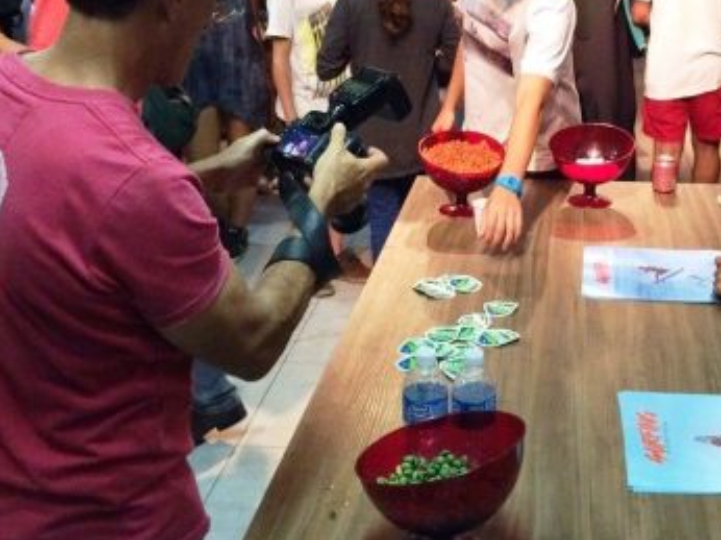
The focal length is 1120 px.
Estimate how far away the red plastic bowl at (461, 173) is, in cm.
269.7
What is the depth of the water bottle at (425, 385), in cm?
170.3
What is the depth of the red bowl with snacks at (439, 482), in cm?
140.3
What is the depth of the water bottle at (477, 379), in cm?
167.6
